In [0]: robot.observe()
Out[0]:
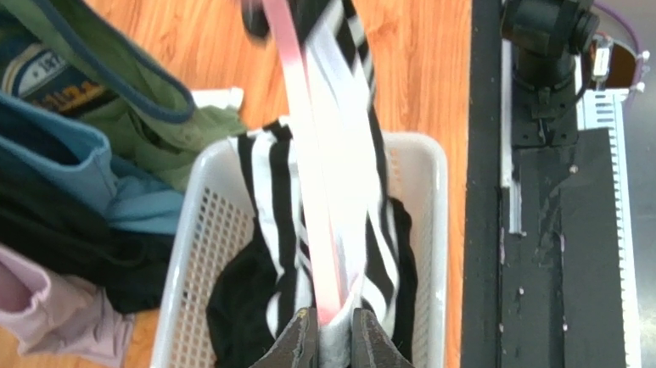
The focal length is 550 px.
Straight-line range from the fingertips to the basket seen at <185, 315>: 424 mm.
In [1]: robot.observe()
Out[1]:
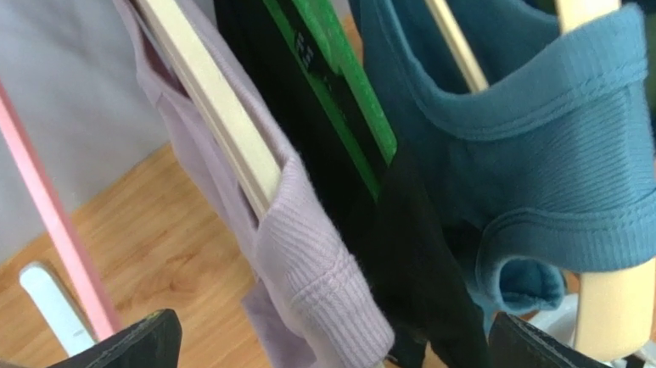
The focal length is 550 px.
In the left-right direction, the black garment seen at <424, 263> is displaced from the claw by 32 mm right.
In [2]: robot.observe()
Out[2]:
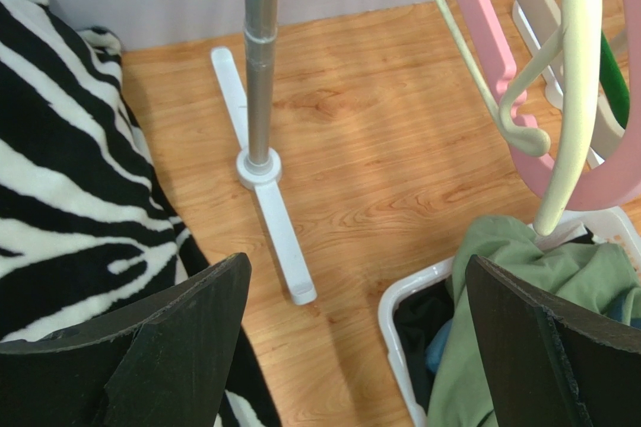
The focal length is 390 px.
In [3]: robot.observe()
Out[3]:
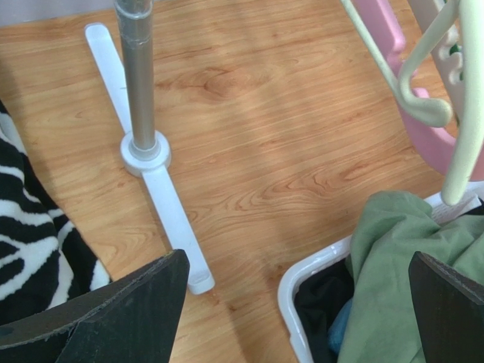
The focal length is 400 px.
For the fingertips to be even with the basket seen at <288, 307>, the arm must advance 97 mm.
